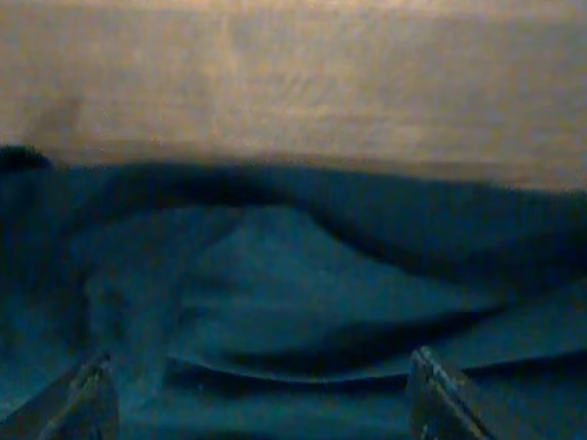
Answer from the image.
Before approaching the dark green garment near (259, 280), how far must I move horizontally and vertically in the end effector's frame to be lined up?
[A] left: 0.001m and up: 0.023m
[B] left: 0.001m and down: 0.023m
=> B
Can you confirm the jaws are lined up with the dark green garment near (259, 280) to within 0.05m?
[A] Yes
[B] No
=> A
